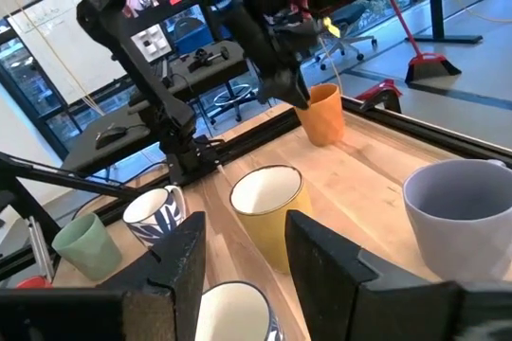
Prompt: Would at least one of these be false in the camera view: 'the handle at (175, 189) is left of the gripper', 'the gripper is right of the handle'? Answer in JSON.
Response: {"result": "no"}

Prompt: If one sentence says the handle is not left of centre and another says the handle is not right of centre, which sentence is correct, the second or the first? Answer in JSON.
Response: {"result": "the second"}

